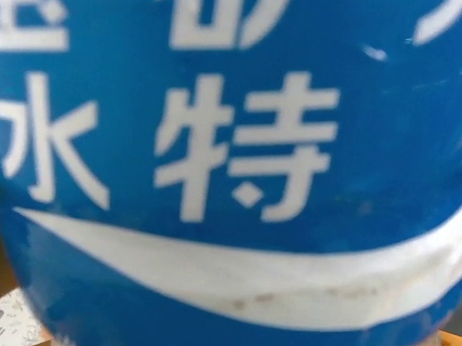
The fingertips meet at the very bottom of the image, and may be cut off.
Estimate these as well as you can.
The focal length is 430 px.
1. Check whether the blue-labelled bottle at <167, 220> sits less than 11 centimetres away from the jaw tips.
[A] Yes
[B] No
[A]
